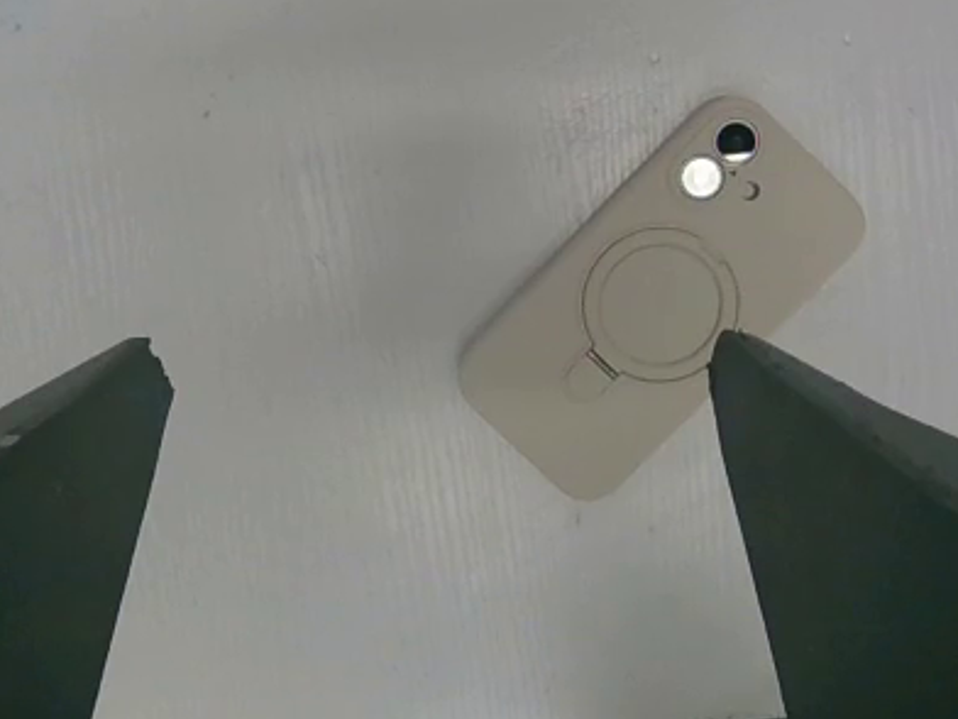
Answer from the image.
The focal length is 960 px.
The left/right displacement of the beige phone case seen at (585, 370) relative to the tool tip is 0.052 metres to the right.
The approach depth from the fingertips to the beige phone case is about 0.104 metres.
